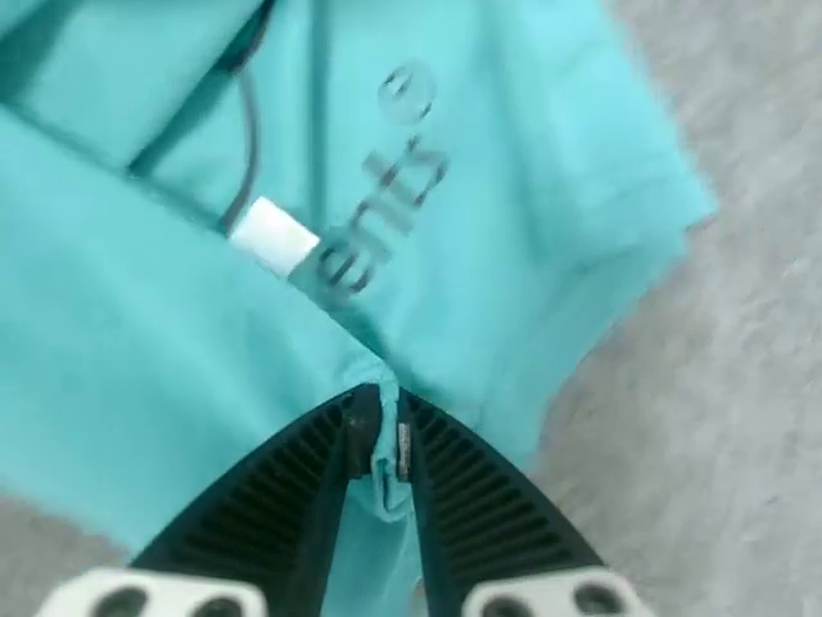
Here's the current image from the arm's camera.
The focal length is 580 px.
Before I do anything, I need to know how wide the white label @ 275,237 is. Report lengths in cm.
1.6cm
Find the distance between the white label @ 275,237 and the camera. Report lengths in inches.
5.0in
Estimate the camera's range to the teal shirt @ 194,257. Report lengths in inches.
4.8in
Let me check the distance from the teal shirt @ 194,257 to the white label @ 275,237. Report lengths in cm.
1.7cm
